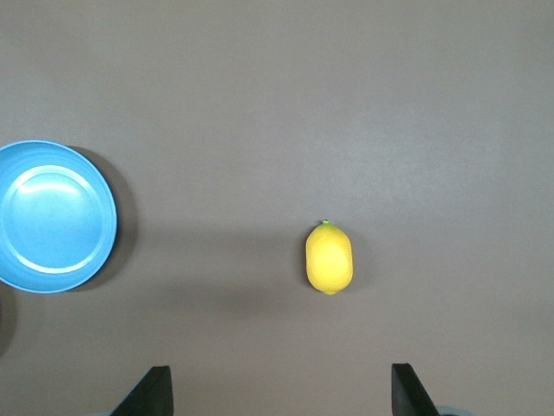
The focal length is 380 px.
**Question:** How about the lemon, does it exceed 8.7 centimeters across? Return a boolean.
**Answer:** false

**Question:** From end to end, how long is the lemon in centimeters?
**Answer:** 9

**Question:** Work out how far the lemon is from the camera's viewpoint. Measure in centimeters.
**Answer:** 44

